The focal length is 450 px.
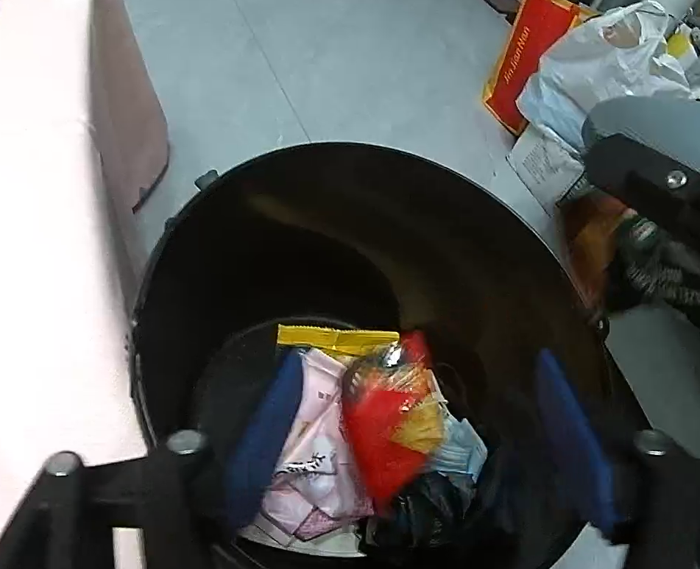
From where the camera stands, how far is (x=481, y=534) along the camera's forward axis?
0.193 metres

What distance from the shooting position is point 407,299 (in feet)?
0.986

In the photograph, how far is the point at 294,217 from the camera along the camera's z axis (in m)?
0.244

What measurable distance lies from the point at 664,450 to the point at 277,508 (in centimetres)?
20.4

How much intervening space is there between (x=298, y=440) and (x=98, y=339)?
11.9cm

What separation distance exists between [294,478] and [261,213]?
13.8 centimetres

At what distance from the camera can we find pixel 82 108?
0.197 meters

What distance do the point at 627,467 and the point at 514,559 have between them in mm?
121

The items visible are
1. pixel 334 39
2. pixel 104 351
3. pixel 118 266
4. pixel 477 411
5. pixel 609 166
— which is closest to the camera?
pixel 609 166

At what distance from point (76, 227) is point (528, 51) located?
40.11 inches

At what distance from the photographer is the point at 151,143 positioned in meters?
0.604

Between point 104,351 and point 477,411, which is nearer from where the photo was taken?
point 104,351

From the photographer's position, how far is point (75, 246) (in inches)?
6.44

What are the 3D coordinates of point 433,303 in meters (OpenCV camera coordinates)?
(0.054, 0.013, 0.293)

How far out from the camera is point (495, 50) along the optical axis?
49.95 inches

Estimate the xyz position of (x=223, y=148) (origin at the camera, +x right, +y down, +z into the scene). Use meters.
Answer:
(-0.228, -0.232, 0.748)

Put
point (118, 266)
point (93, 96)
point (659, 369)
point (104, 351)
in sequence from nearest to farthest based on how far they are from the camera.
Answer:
point (104, 351)
point (118, 266)
point (93, 96)
point (659, 369)

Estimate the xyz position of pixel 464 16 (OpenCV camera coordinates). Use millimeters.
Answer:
(379, -939, 1348)

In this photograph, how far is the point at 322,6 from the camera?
110.3cm

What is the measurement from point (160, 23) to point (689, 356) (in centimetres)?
123.5

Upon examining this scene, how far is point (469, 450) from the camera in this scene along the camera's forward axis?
238 millimetres

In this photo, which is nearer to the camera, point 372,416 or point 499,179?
point 372,416

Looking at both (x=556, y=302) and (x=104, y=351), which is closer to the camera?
(x=104, y=351)
